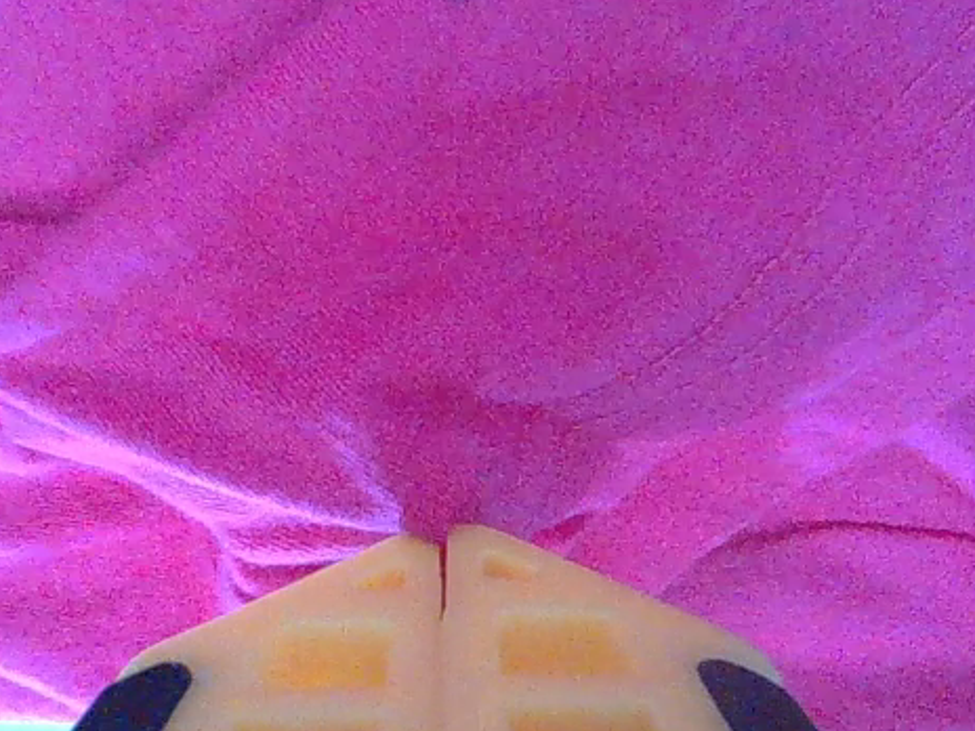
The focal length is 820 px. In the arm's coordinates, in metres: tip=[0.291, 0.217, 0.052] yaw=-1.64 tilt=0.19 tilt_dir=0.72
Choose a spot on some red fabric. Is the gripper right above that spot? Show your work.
Red fabric: at (297, 162)
Going straight down, the gripper lands at: (452, 520)
Error right in the picture: about -0.018 m
Error up in the picture: about 0.044 m
Picture right, in the arm's axes = (cos(yaw), sin(yaw)) = (cos(-1.64), sin(-1.64)) = (-0.069, -0.998)
Picture up, in the arm's axes = (-sin(yaw), cos(yaw)) = (0.998, -0.069)
Move = error right * picture right + error up * picture up = -0.018 * (-0.069, -0.998) + 0.044 * (0.998, -0.069) = (0.045, 0.015) m
Goal = tip + move = (0.291, 0.217) + (0.045, 0.015) = (0.336, 0.232) m
Distance to move = sqrt(0.045^2 + 0.015^2) = 0.047 m
Lined up (within 0.02 m)? 0.047 >= 0.02, so no
